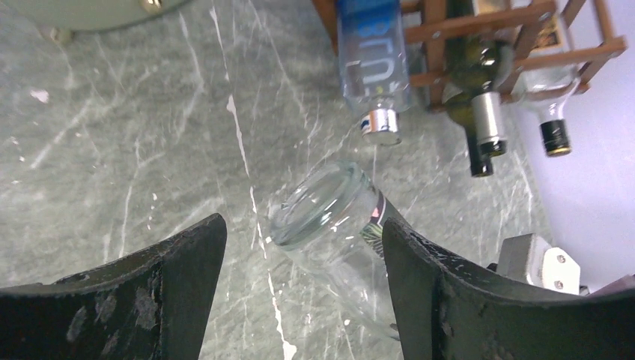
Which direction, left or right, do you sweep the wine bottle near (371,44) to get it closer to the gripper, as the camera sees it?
left
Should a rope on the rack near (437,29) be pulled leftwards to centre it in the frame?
yes
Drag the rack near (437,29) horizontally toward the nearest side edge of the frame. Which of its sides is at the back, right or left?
left
